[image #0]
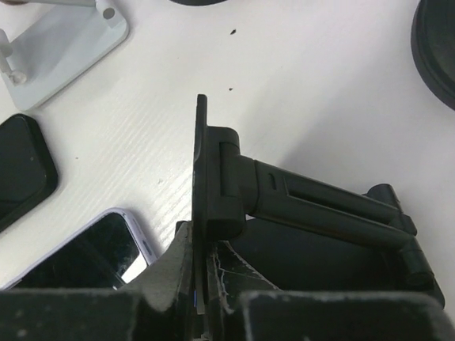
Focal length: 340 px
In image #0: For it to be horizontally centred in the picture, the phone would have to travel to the right.
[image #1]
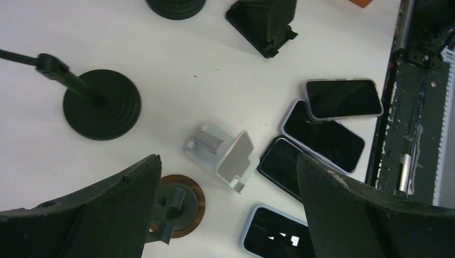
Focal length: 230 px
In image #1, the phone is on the right.
